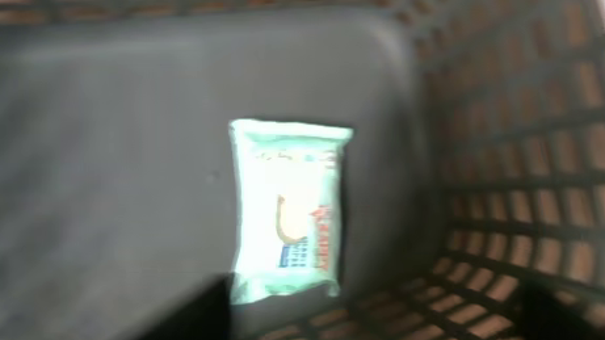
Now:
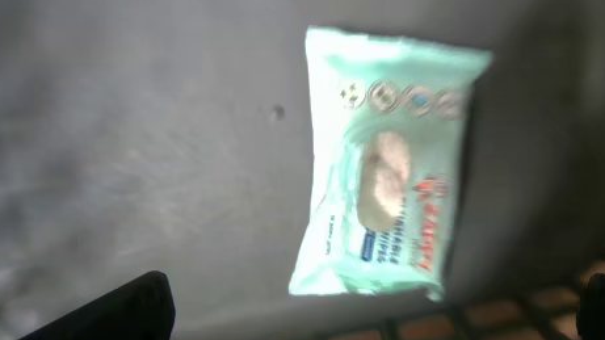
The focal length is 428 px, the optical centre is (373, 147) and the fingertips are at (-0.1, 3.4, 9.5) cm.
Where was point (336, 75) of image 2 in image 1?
[254, 145]
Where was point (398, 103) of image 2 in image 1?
[297, 160]
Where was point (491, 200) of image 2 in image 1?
[365, 224]
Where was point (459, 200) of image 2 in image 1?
[343, 224]
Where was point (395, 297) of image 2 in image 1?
[305, 296]
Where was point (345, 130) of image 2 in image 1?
[262, 179]
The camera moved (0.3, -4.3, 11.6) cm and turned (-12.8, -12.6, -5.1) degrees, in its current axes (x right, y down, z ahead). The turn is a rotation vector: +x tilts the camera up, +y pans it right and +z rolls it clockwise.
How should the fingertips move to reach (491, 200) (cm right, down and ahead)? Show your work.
Same point in image 1: (365, 224)
Lens distortion: small
Corrected for the turn = (365, 224) rotated by (12.8, 12.6, 5.1) degrees = (457, 131)
Parallax in y = 131 - 200 = -69 px
Pixels from centre = 131 - 147 = -16 px
Depth = (focal length * move down - pixels from centre * move ahead) / parallax = (428 * (-4.3) - (-16) * 11.6) / (-69) = (-1840.4 - (-185.6)) / (-69) = -1654.8 / (-69) = 24.0 cm
Right of the camera = (x - centre x) * depth / focal length = (491 - 373) * 24.0 / 428 = 6.6 cm
Down from the camera = (y - centre y) * depth / focal length = (200 - 147) * 24.0 / 428 = 3.0 cm
Offset = (right, down, depth) - fingertips = (6.6, 3.0, 24.0) - (-0.1, 3.4, 9.5) = (6.7, -0.4, 14.5) cm
Between the fingers? no
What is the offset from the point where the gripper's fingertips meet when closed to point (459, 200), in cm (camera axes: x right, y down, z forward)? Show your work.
Same point in image 1: (343, 224)
Lens distortion: small
Corrected for the turn = (343, 224) rotated by (12.8, 12.6, 5.1) degrees = (435, 129)
Parallax in y = 129 - 200 = -71 px
Pixels from centre = 129 - 147 = -18 px
Depth = (focal length * move down - pixels from centre * move ahead) / parallax = (428 * (-4.3) - (-18) * 11.6) / (-71) = (-1840.4 - (-208.8)) / (-71) = -1631.6 / (-71) = 23.0 cm
Right of the camera = (x - centre x) * depth / focal length = (459 - 373) * 23.0 / 428 = 4.6 cm
Down from the camera = (y - centre y) * depth / focal length = (200 - 147) * 23.0 / 428 = 2.8 cm
Offset = (right, down, depth) - fingertips = (4.6, 2.8, 23.0) - (-0.1, 3.4, 9.5) = (4.7, -0.6, 13.5) cm
Between the fingers? no
